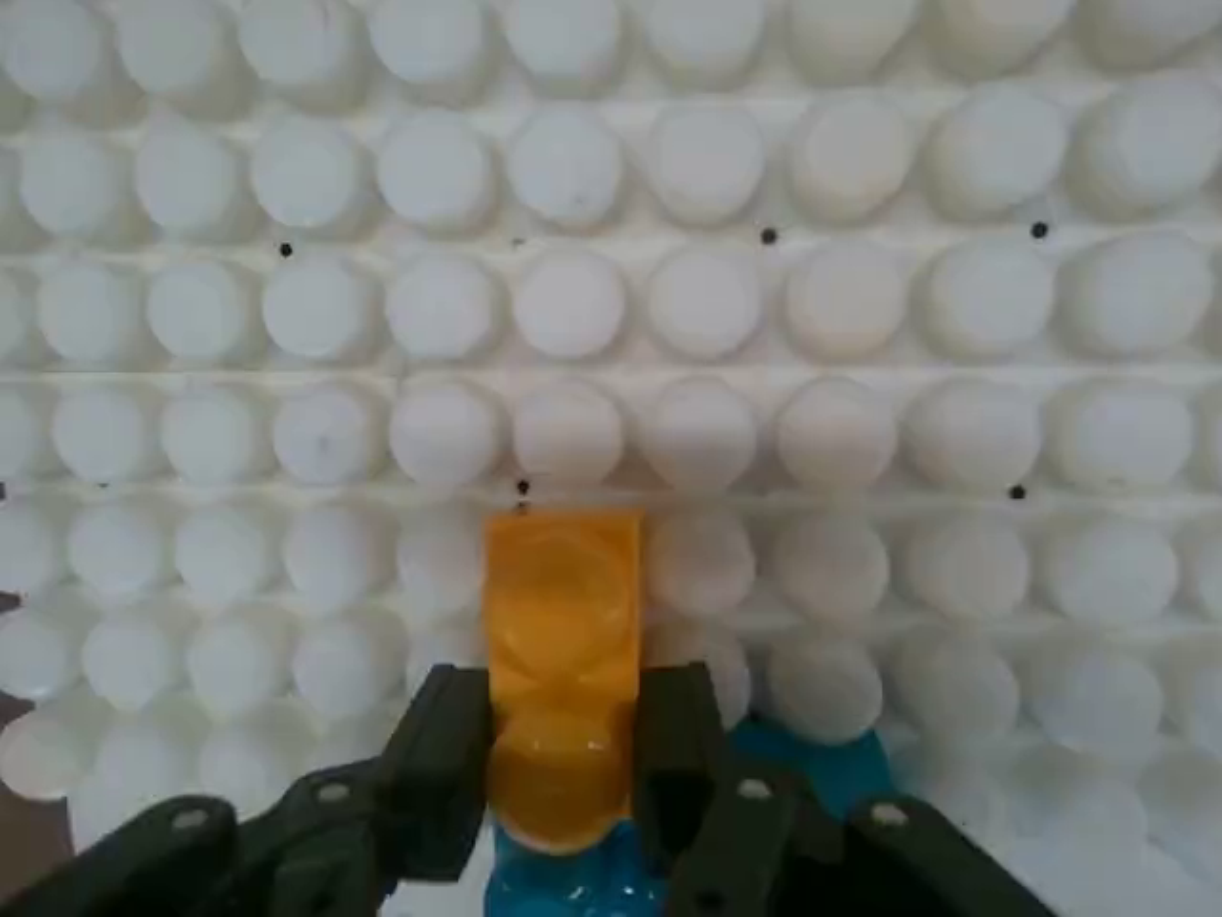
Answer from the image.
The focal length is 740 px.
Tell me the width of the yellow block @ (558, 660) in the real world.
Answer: 2.6 cm
